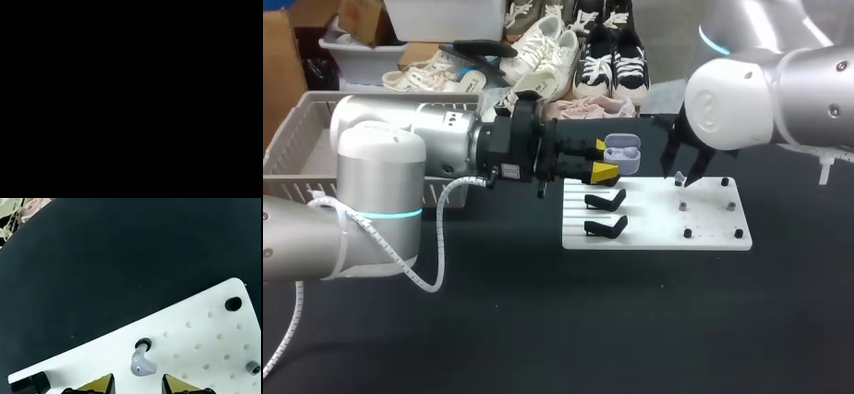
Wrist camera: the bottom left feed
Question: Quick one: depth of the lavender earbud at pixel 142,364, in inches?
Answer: I'd estimate 4.1 in.

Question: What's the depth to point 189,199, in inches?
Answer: It's about 5.8 in away.

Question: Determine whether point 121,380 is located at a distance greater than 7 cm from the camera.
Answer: yes

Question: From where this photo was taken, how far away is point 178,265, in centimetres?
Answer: Point 178,265 sits about 14.3 cm away.

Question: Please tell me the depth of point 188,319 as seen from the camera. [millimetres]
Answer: Maybe 130 mm.

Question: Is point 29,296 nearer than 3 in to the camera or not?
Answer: no

